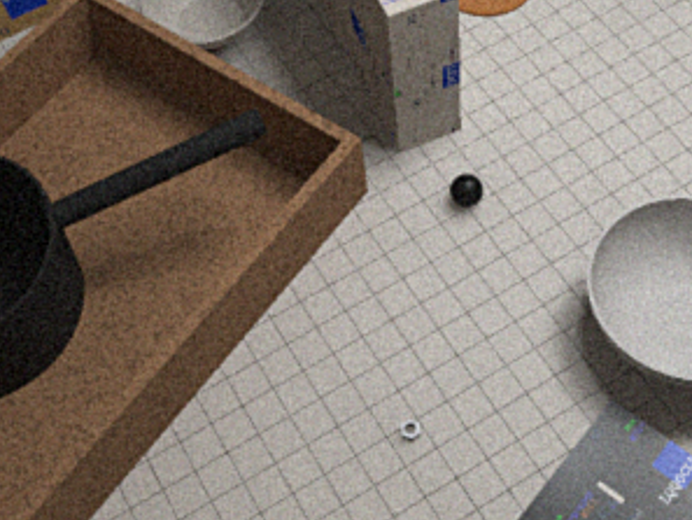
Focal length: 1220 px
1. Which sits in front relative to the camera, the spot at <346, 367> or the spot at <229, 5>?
The spot at <346, 367>.
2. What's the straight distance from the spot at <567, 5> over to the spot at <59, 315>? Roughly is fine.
52 cm.
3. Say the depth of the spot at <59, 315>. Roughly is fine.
92 cm.
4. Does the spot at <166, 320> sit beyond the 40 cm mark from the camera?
Yes.
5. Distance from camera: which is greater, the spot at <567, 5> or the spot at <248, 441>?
The spot at <567, 5>.
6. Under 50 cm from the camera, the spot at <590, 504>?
No.
